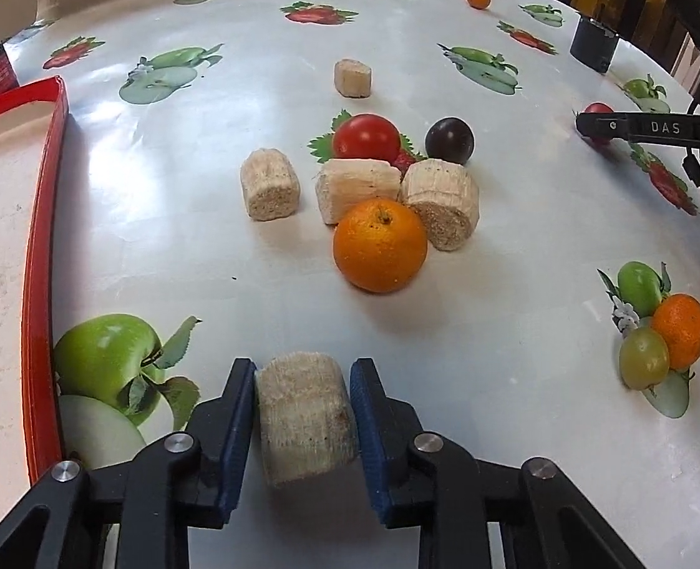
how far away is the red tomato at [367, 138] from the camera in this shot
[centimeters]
17.0 centimeters
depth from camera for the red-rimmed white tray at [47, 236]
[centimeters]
13.4 centimeters
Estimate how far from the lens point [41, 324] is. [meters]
0.108 meters
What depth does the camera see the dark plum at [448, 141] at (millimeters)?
187 millimeters
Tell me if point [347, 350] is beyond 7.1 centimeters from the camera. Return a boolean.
True
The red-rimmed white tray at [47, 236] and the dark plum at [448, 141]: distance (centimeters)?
20.3 centimeters
